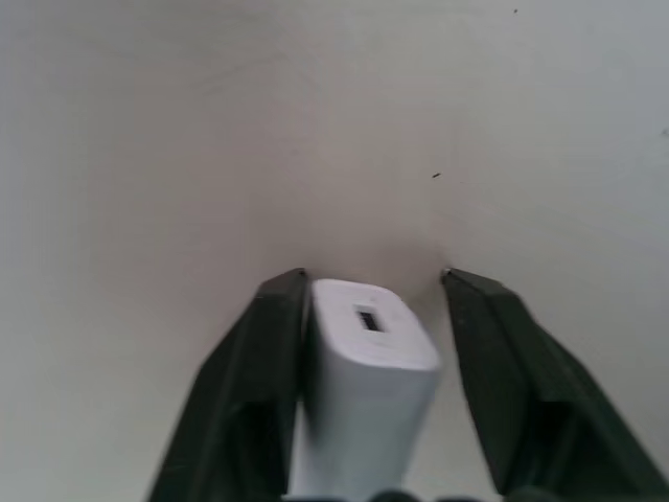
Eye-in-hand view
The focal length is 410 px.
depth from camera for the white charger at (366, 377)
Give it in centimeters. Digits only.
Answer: 7.6
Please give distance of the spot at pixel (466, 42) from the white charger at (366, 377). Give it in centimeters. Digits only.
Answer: 7.6
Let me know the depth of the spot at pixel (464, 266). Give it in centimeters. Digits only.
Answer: 10.8
